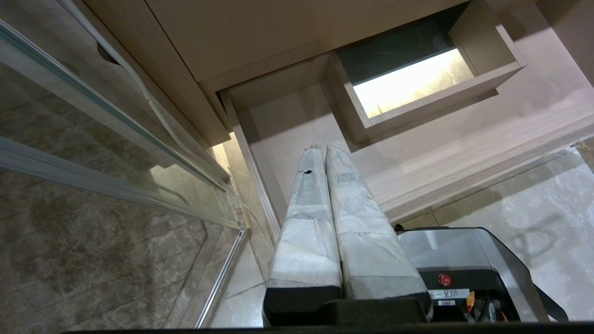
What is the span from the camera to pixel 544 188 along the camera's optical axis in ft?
3.259

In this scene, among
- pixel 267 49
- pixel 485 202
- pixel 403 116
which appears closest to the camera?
pixel 267 49

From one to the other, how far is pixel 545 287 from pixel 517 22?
31.02 inches

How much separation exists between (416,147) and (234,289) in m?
0.671

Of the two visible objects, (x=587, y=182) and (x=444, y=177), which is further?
(x=587, y=182)

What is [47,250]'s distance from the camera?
0.939 meters

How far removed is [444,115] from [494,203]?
417 mm

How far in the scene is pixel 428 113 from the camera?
2.476ft

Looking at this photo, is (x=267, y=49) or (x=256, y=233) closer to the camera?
(x=267, y=49)

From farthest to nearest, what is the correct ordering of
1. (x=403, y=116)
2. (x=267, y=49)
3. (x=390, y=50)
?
1. (x=390, y=50)
2. (x=403, y=116)
3. (x=267, y=49)

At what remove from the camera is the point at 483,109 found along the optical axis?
0.788m

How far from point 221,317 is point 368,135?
0.679 metres

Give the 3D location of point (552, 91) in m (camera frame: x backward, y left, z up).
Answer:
(-0.797, -0.694, 0.216)

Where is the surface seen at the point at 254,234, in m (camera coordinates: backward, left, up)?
(-0.984, 0.126, -0.204)

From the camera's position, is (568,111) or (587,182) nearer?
(568,111)

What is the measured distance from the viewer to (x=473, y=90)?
71.5 centimetres

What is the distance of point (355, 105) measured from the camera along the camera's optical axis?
0.685 metres

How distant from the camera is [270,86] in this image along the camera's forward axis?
738 mm

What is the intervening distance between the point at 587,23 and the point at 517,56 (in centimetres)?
26.2

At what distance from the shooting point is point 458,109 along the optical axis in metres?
0.787

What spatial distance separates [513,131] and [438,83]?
0.225m

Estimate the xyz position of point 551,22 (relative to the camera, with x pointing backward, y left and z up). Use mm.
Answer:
(-824, -712, 411)

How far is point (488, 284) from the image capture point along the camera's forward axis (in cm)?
69.2
